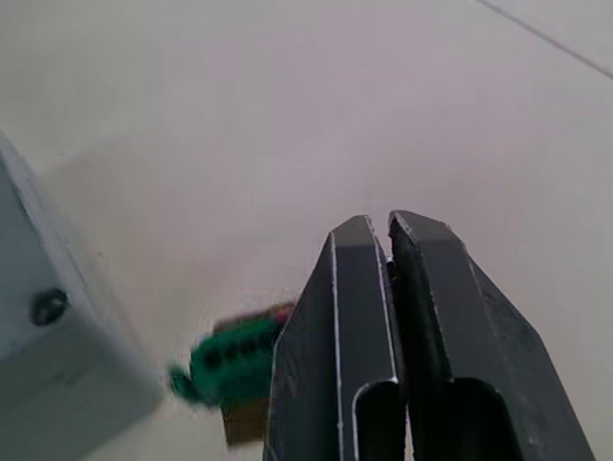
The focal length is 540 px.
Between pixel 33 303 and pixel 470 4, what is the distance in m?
0.211

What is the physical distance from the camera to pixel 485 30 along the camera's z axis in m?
0.221

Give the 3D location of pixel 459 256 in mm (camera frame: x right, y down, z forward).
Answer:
(21, 4, 75)

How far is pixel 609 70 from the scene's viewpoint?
0.203m

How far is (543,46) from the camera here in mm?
213

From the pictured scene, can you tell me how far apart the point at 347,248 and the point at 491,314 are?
2.2 centimetres

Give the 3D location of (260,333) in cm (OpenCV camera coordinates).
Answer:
(-1.0, 2.2, 11.6)

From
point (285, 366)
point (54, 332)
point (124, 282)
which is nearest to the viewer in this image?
point (285, 366)

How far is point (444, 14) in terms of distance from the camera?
0.228m

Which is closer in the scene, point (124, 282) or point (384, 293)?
point (384, 293)

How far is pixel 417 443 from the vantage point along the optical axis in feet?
0.227

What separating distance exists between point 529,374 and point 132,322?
0.124 metres

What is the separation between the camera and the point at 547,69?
0.206 meters

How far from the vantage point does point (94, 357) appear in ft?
0.373

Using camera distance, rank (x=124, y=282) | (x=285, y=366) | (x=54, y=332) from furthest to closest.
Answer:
1. (x=124, y=282)
2. (x=54, y=332)
3. (x=285, y=366)

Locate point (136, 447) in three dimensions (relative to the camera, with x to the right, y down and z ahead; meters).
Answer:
(-0.043, 0.055, 0.139)

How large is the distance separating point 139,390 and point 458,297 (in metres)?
0.092

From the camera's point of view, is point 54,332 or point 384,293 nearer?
point 384,293

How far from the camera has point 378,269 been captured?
0.243ft

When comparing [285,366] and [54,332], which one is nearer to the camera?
[285,366]

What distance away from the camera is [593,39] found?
0.212 metres

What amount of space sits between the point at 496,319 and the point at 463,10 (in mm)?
200

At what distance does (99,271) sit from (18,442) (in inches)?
2.34
